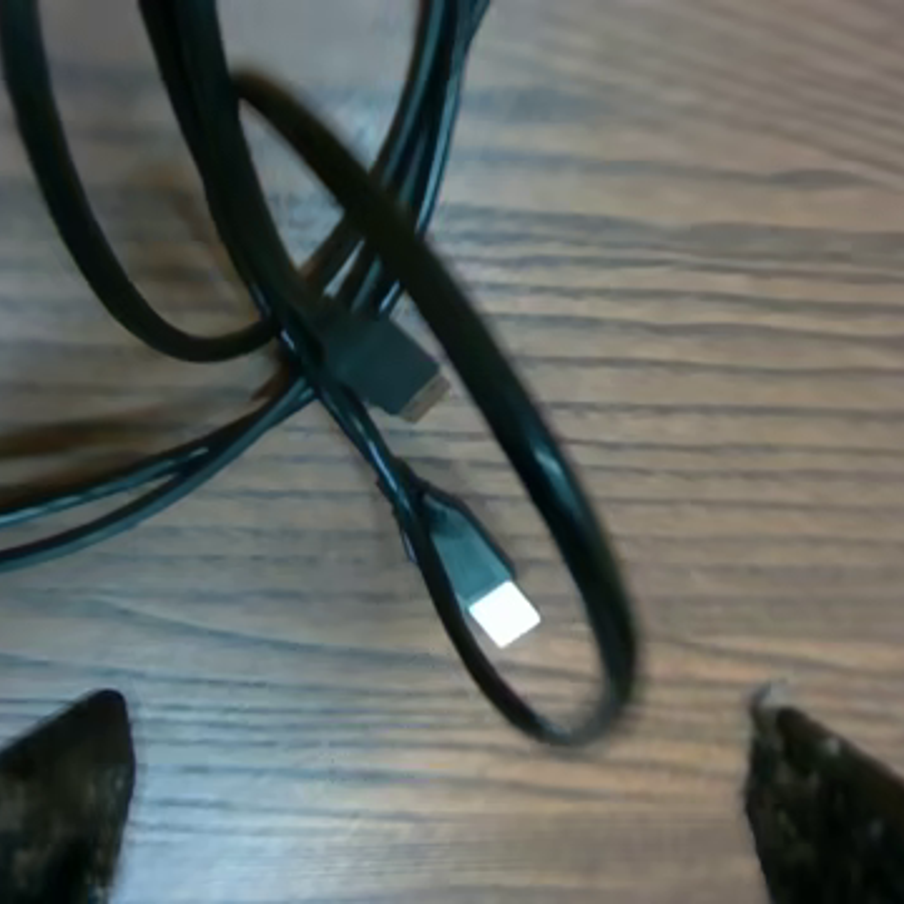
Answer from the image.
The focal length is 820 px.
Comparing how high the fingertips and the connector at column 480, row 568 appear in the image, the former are lower.
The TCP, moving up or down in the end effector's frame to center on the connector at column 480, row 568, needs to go 3.3 cm down.
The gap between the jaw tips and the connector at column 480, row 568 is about 9.1 cm.
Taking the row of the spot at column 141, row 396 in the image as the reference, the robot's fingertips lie below it.
